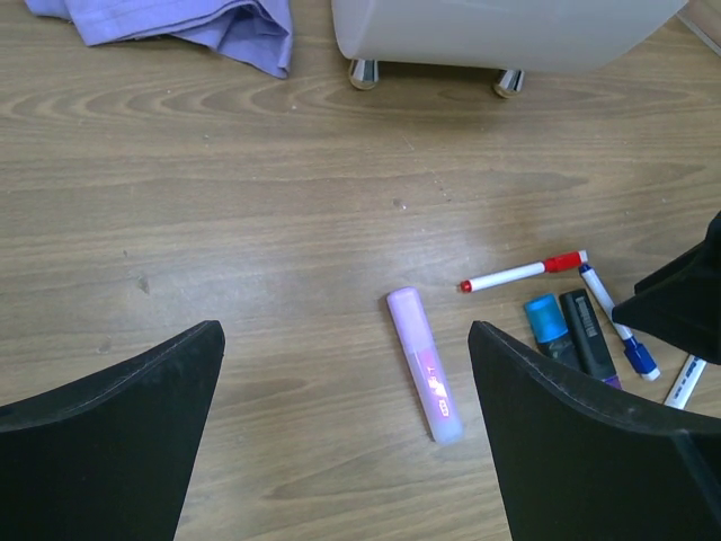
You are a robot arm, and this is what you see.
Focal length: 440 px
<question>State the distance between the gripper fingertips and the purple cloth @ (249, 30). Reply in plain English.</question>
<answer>The purple cloth is 11.2 in away.</answer>
